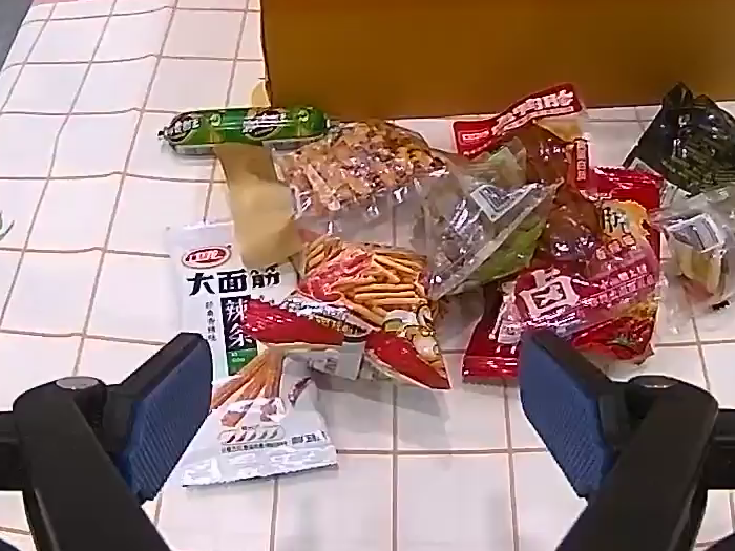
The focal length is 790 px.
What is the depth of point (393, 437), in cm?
31.6
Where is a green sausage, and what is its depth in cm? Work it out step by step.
Position in the image: (250, 124)
Opposite edges: (158, 134), (330, 120)
Span in the image = √((330 − 158)² + (134 − 120)²) = 173 px
Real span ≈ 9.3 cm
Distance = focal length × real span / span in the image = 790 × 9.3 / 173 = 42.5 cm
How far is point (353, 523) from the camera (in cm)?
29.1
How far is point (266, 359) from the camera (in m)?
0.328
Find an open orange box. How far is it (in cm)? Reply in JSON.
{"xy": [520, 16], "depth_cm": 39.0}
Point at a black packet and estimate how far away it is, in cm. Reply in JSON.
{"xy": [693, 144], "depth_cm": 39.5}
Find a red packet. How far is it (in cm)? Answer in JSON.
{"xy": [583, 312], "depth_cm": 32.0}
